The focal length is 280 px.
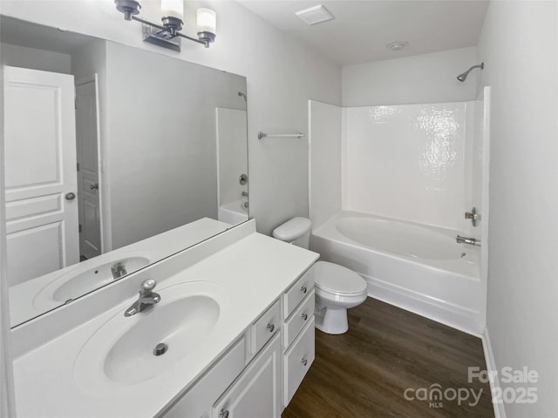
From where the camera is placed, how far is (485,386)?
64.4 inches

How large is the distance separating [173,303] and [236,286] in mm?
282

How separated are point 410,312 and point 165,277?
200 cm

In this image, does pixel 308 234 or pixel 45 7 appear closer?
pixel 45 7

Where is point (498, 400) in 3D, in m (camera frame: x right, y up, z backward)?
(1.16, -1.01, -1.47)

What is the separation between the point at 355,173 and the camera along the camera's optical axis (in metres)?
3.47

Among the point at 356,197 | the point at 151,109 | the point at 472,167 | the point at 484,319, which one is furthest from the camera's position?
the point at 356,197

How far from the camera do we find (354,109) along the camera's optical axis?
3.35 meters

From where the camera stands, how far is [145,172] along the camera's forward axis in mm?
1303

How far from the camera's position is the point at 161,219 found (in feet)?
4.54

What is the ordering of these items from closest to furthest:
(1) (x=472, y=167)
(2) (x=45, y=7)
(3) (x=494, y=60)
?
(2) (x=45, y=7) → (3) (x=494, y=60) → (1) (x=472, y=167)

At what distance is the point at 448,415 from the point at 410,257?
117 centimetres

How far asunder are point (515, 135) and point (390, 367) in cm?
147

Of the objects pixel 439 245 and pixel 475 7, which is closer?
pixel 475 7

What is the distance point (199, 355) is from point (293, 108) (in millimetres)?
2067

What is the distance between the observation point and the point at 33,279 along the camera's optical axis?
96 centimetres

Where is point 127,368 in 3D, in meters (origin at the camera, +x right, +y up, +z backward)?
(-0.53, -0.56, -0.97)

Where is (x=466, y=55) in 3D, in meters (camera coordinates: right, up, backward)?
(1.81, 1.49, -2.67)

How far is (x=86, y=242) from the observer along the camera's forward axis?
110cm

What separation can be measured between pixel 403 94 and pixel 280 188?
1902 millimetres

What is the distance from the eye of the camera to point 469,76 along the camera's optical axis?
106 inches

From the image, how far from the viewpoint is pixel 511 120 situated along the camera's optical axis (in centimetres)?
129

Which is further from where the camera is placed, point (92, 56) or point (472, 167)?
point (472, 167)
